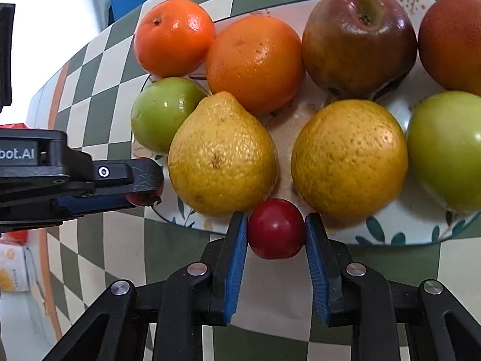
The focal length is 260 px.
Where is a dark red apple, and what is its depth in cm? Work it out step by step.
Position in the image: (276, 227)
Opposite edges: (276, 198), (276, 259)
Size in the image = 259 - 198 = 61 px
Actual size ≈ 2.8 cm
Distance = focal length · actual size / size in the image = 260 · 2.8 / 61 = 11.9 cm
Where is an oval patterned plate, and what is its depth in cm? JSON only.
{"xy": [413, 220], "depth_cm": 11.9}
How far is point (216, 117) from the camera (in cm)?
12.4
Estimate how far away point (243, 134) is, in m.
0.123
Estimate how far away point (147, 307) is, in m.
0.062
